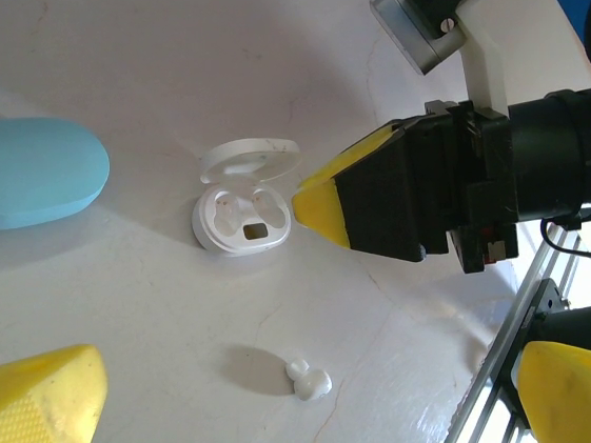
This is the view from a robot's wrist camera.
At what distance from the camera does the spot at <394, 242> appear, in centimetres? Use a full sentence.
The camera is separated from the spot at <394, 242> by 19.0 centimetres.
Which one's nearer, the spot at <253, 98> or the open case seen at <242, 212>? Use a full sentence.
Of the spot at <253, 98> and the open case seen at <242, 212>, the shallower in depth is the open case seen at <242, 212>.
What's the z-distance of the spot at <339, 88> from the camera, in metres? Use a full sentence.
In camera coordinates, the spot at <339, 88> has a depth of 0.364 metres.
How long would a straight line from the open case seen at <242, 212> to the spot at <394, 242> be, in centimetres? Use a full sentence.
The distance from the open case seen at <242, 212> to the spot at <394, 242> is 8.4 centimetres.
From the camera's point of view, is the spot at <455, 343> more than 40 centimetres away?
no
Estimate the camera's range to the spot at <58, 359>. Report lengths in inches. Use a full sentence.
The camera is separated from the spot at <58, 359> by 3.3 inches.
